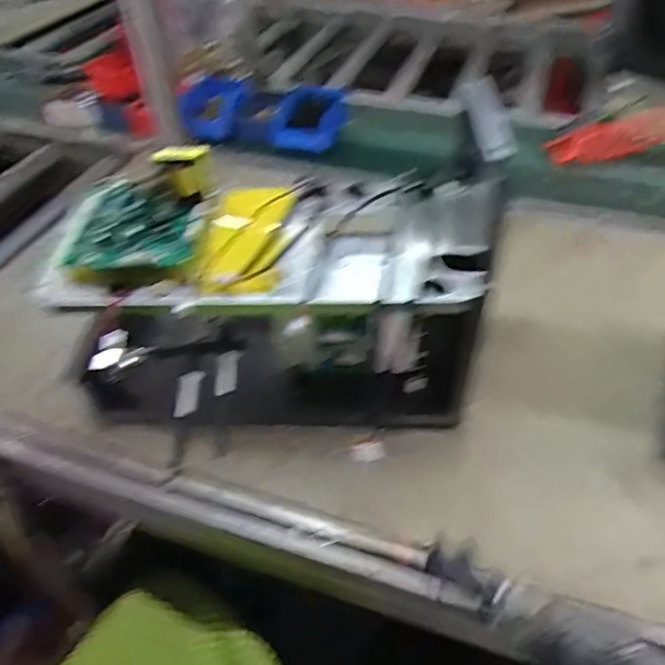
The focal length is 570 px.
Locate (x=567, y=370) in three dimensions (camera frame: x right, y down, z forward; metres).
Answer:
(0.308, 0.049, 0.750)

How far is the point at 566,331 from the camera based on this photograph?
0.754m

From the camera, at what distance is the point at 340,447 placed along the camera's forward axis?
618 mm

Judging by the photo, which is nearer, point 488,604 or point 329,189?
point 488,604

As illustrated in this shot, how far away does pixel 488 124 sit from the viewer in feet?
3.135

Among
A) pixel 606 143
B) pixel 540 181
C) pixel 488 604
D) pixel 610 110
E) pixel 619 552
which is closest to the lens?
pixel 488 604

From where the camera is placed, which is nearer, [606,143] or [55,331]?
[55,331]

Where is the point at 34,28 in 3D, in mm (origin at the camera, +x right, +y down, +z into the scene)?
(-852, -869, 1639)

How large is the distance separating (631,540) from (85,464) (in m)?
0.555

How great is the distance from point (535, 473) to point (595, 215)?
496 millimetres

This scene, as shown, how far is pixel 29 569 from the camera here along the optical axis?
714mm

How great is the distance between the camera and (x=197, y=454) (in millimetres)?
608

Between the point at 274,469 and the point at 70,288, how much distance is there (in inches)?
10.60

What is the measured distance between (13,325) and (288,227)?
0.441 meters

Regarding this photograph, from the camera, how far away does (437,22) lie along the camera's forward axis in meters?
1.708

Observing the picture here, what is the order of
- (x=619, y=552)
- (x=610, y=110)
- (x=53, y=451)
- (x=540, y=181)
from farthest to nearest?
(x=610, y=110) → (x=540, y=181) → (x=53, y=451) → (x=619, y=552)

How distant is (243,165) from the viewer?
1.043 metres

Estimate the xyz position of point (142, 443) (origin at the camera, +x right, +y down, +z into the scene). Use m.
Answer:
(-0.200, 0.117, 0.604)

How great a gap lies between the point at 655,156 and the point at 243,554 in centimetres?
99.8

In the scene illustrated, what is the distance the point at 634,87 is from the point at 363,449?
3.577 ft

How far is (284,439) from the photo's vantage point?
626mm

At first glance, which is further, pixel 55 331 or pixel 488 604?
pixel 55 331

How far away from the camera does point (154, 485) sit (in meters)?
0.586
